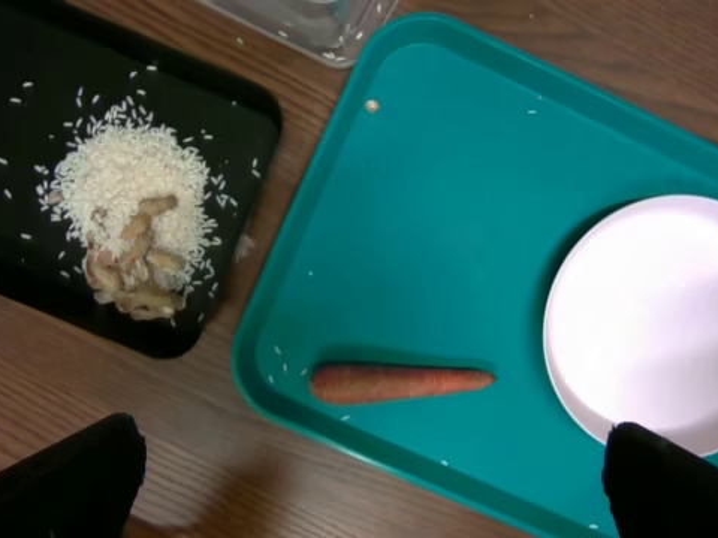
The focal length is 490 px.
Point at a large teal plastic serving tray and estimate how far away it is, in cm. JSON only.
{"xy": [461, 180], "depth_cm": 34.5}
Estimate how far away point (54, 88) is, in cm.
33.3
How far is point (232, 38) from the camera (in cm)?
33.6
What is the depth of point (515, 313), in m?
0.352
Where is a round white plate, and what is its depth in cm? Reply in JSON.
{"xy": [675, 320], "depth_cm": 35.3}
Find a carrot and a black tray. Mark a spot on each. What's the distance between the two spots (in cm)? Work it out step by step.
Carrot: pixel (346, 383), depth: about 33.0 cm
Black tray: pixel (6, 44), depth: about 33.1 cm
Difference in the image plane: about 33.0 cm
Depth difference = 33.1 - 33.0 = 0.1 cm
Total distance = sqrt(difference in the image plane^2 + depth difference^2) = sqrt(33.0^2 + 0.1^2) = 33.0 cm
